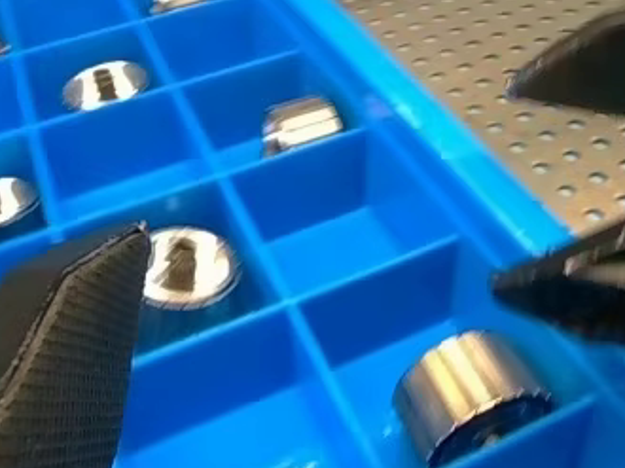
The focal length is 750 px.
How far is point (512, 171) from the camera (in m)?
0.288
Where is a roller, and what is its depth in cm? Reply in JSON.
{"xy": [468, 396], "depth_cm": 16.9}
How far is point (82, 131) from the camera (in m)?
0.263
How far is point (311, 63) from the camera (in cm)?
28.3
